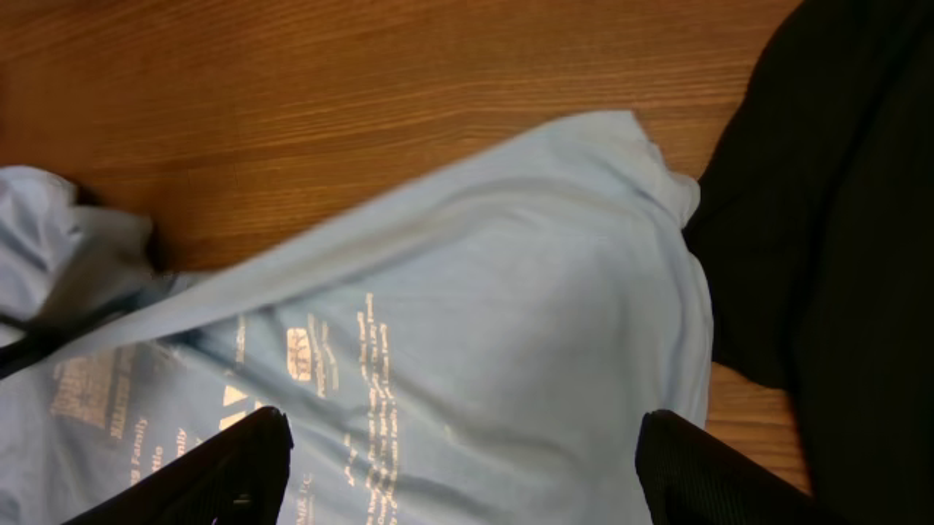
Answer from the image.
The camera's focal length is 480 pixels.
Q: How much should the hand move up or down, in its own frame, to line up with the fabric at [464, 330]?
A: 0.116 metres down
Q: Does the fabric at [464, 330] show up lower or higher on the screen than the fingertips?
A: higher
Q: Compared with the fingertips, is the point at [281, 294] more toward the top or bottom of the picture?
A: top
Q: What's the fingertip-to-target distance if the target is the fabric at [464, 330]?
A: 0.246 metres
